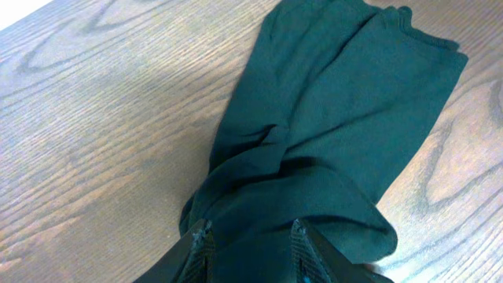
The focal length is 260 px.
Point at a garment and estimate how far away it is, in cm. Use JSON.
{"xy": [350, 77], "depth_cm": 31.4}
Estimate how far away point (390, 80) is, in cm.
30.9
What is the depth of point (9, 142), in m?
0.331
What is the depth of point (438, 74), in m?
0.305
